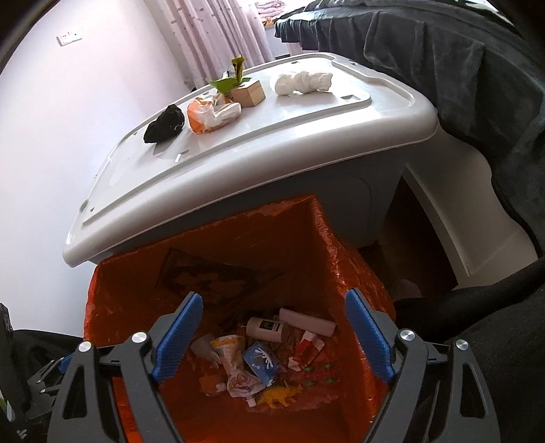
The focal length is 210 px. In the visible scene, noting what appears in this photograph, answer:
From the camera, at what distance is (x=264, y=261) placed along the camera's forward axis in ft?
0.915

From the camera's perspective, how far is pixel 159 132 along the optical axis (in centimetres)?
31.1

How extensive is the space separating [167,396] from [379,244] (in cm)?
57.4

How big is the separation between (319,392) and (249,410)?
0.150m

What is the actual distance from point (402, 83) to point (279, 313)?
47.5 cm

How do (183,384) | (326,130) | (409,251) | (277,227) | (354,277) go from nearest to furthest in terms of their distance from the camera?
(354,277)
(326,130)
(277,227)
(183,384)
(409,251)

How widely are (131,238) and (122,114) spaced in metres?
1.029

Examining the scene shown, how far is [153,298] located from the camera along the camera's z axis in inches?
13.22

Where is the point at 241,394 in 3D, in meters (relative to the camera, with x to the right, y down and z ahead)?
(-0.065, 0.353, 0.328)

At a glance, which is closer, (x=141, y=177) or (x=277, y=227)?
(x=277, y=227)

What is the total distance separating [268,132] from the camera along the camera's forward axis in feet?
0.736

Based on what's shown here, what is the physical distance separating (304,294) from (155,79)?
5.536 ft

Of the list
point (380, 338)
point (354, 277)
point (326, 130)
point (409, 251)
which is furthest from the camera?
point (409, 251)

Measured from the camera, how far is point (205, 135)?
0.272 meters

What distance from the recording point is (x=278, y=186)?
0.710 ft

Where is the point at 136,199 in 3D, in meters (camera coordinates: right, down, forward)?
(-0.171, -0.031, 0.229)

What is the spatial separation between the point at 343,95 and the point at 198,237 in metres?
0.258

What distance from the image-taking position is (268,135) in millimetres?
215

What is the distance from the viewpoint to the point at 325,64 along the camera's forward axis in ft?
1.176

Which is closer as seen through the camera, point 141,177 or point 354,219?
point 141,177

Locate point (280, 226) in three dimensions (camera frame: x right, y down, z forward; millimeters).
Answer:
(9, 6, 230)

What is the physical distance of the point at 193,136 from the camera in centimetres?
28.6

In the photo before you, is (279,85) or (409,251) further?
(409,251)
